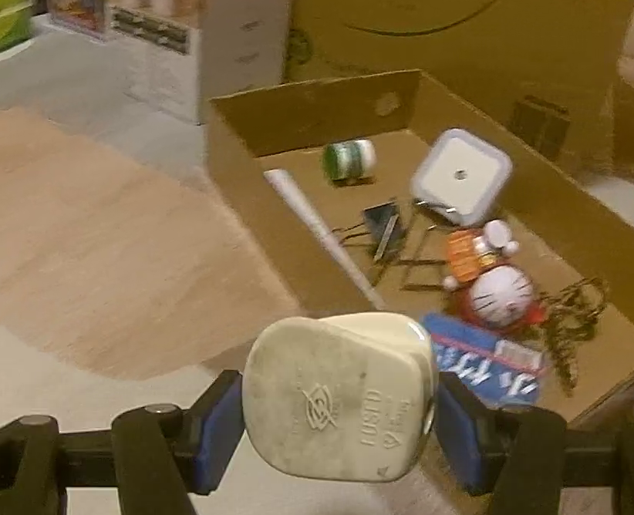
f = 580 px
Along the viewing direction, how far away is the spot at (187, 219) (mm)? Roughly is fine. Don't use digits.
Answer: Four hundred eleven millimetres.
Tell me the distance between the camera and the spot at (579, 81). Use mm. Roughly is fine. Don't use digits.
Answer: Four hundred thirty-nine millimetres.
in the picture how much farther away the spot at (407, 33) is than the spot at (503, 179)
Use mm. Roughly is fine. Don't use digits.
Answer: Eighty-six millimetres.
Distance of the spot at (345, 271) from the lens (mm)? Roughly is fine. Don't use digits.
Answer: Two hundred ninety-six millimetres.
